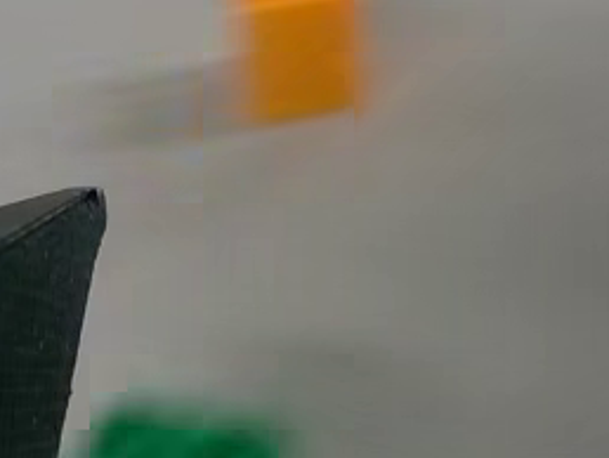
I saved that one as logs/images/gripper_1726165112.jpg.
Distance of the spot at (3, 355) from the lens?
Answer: 7.5 cm
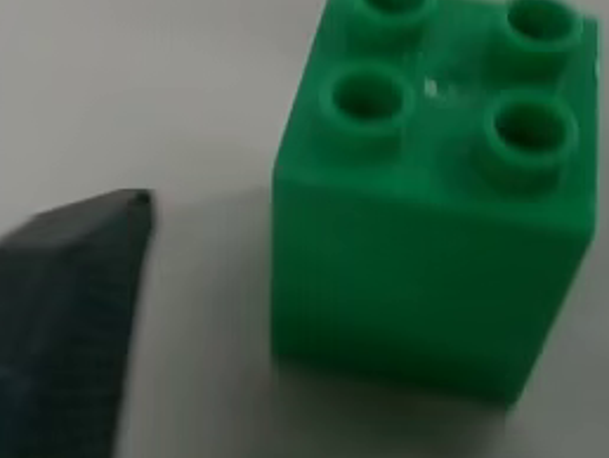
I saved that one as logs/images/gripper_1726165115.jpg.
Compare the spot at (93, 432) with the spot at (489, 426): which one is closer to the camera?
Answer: The spot at (93, 432)
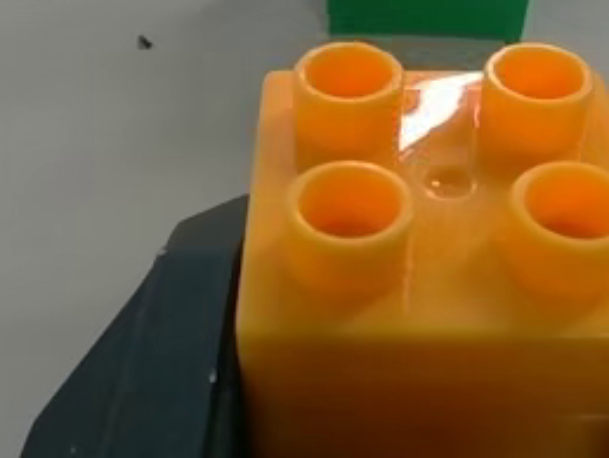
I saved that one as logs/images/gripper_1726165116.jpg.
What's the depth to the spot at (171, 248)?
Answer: 8.0 cm
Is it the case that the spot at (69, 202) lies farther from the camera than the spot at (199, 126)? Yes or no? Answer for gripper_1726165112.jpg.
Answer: No
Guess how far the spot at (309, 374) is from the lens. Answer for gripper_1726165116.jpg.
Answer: 6.7 cm
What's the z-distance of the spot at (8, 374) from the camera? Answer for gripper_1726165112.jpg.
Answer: 7.6 cm
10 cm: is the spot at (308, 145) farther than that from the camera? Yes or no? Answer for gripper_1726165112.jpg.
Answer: Yes
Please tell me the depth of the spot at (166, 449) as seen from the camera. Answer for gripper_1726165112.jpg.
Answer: 14.8 cm
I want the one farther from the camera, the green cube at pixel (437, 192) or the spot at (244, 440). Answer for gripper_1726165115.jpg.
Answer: The spot at (244, 440)
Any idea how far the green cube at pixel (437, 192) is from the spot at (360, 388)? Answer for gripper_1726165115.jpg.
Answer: 3.6 cm
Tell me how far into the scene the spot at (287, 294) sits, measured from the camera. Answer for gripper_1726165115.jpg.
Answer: 10.8 cm
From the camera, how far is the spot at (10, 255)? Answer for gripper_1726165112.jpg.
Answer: 7.9 cm
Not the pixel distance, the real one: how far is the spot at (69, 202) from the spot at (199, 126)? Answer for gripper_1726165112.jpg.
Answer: 17.3 cm
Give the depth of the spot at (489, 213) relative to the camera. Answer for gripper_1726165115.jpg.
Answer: 9.1 cm
